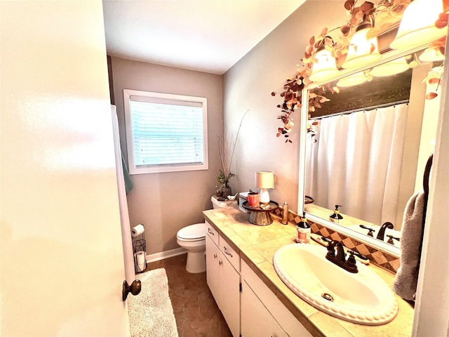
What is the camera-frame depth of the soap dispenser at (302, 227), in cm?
119.4
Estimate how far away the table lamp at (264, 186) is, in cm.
161.5
